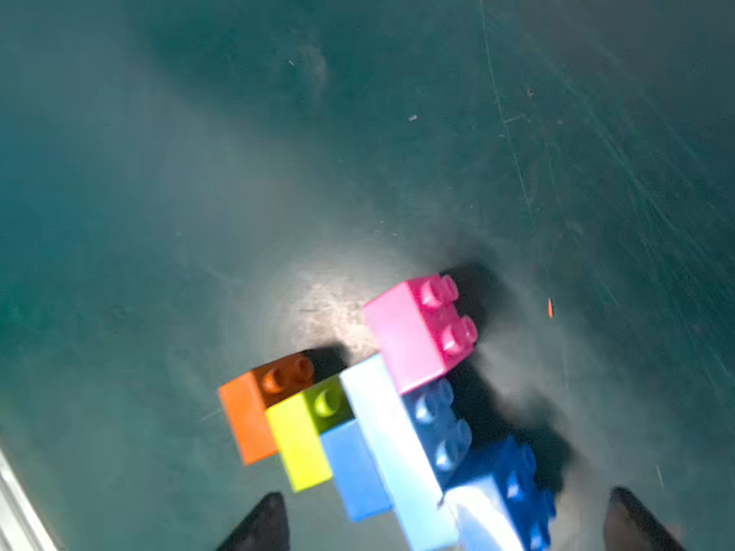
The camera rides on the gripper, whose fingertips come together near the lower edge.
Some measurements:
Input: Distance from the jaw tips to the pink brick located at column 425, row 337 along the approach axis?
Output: 5.1 centimetres ahead.
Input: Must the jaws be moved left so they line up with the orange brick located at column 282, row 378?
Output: Yes.
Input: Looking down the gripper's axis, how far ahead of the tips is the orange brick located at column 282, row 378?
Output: 7.6 centimetres in the pointing direction.
